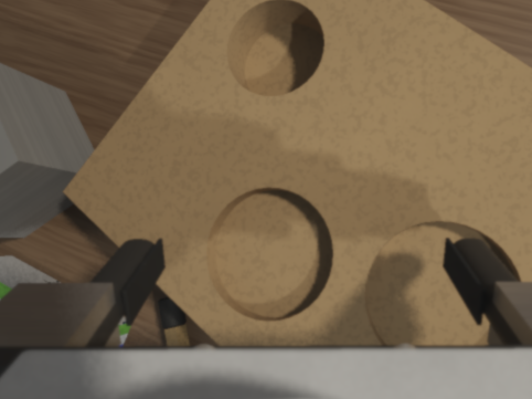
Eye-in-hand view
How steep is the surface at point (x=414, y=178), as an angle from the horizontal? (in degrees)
Around 0 deg

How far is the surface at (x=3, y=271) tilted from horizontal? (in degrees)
Around 90 deg

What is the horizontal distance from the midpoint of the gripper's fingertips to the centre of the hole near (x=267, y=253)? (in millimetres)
Around 20 millimetres

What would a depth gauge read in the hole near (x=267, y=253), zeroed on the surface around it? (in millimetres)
Around 9 millimetres

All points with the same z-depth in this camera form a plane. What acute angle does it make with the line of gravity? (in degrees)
Around 72 deg

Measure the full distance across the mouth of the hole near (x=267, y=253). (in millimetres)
Around 50 millimetres

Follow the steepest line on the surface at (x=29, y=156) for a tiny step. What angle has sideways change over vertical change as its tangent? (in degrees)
Around 0 deg

